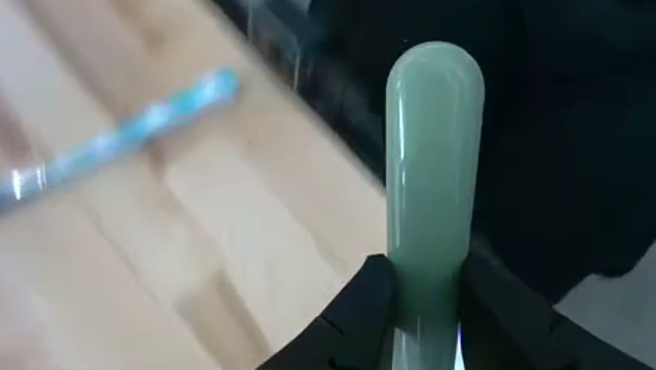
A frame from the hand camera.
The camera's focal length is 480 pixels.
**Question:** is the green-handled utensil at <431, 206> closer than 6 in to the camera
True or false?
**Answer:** true

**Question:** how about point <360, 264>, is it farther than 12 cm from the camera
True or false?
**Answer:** true

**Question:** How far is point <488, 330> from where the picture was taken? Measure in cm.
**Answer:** 7 cm

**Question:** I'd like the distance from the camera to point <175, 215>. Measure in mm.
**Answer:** 282 mm

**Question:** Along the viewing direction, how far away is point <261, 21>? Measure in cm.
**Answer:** 28 cm

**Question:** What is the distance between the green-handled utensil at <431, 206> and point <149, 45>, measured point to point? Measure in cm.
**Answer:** 27 cm

